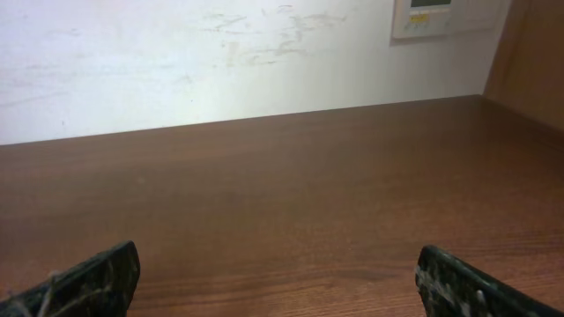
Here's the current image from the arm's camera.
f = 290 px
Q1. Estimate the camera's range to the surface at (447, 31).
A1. ~56.9 centimetres

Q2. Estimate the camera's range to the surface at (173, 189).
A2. ~41.4 centimetres

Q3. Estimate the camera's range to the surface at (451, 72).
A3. ~61.6 centimetres

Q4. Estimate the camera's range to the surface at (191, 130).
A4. ~58.5 centimetres

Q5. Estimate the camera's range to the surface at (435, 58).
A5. ~59.6 centimetres

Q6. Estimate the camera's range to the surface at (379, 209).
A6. ~35.0 centimetres

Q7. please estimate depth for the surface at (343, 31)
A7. ~54.8 centimetres

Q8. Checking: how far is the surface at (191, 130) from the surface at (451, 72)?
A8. ~56.9 centimetres

